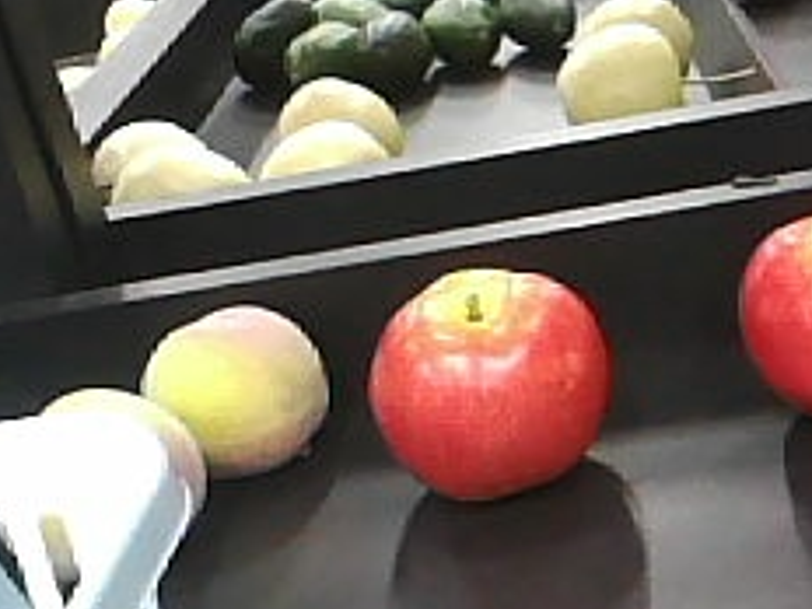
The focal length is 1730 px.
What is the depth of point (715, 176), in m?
0.896
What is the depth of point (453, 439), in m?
0.678
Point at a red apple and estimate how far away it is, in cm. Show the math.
Location: (491, 369)
Endpoints: (369, 385), (607, 385)
Apparent span = 607 - 369 = 238 px
Real span ≈ 9.6 cm
Distance = focal length · real span / apparent span = 1730 · 9.6 / 238 = 69.8 cm
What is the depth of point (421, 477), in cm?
70.3
